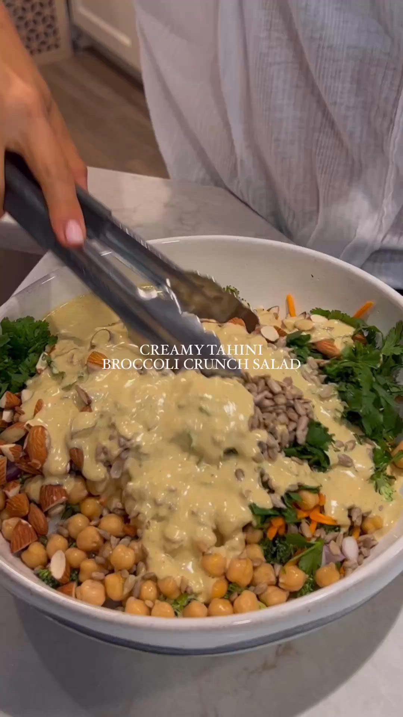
**Question:** Across, is the chopped parsley at (313, 447) bigger than 1 cm?
A. No B. Yes
**Answer:** B

**Question:** I need the width of the sliced almond at (38, 444). Round it.
**Answer:** 1 cm

**Question:** How far does the chopped parsley at (313, 447) lie from the point of view of this shot?
A. 88 cm B. 290 cm C. 48 cm D. 159 cm
**Answer:** C

**Question:** how big is the sliced almond at (38, 444) lengthwise
Round it.
**Answer:** 2 cm

**Question:** Please tell me the depth of the sliced almond at (38, 444) as seen from the camera.
A. 97 cm B. 196 cm C. 48 cm D. 24 cm
**Answer:** C

